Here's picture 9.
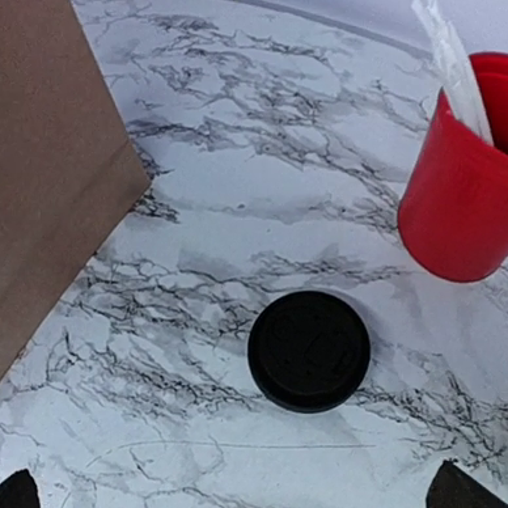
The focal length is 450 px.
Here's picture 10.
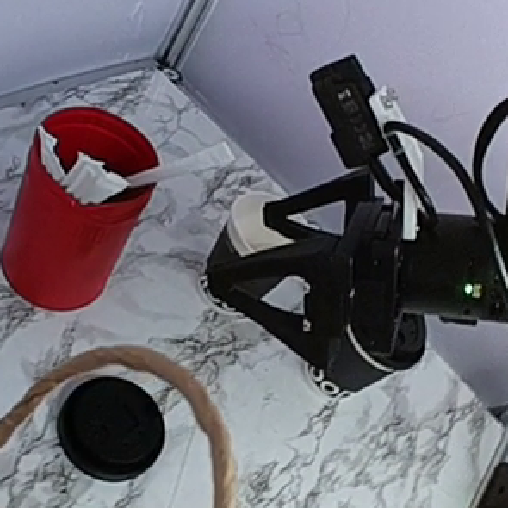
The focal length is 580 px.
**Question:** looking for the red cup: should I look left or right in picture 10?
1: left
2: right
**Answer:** 1

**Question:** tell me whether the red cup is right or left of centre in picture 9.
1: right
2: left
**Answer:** 1

